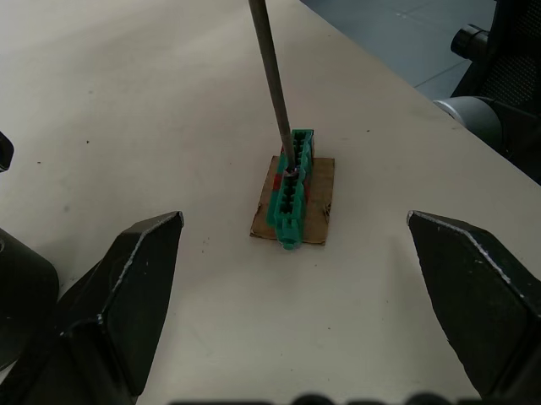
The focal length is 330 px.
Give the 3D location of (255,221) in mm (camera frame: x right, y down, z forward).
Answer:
(-6, 6, 125)

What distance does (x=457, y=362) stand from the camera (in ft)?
0.280

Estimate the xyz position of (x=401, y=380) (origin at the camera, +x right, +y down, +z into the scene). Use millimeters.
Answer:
(34, 46, 87)

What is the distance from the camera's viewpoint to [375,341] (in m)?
0.095

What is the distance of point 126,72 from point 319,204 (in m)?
0.169

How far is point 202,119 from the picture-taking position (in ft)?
0.557

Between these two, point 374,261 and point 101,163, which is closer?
point 374,261

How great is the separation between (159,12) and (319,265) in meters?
0.259

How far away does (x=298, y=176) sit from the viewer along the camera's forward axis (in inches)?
4.69

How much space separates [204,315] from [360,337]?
49 mm

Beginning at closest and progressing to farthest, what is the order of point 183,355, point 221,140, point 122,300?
1. point 122,300
2. point 183,355
3. point 221,140

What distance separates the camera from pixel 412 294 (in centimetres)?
10.1

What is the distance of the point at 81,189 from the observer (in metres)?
0.154

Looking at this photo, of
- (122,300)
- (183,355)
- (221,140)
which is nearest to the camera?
(122,300)

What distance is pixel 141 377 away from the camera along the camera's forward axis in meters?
0.071

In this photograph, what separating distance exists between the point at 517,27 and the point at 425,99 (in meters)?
0.343

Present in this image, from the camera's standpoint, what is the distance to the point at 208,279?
4.55 inches

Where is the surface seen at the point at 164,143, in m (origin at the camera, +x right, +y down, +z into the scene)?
(-0.053, -0.031, 0.163)

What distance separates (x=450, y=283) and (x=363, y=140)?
79 mm

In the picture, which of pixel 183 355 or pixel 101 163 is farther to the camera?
pixel 101 163

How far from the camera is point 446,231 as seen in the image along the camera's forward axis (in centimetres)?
8.1

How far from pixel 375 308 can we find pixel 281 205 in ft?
0.146

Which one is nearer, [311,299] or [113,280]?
[113,280]
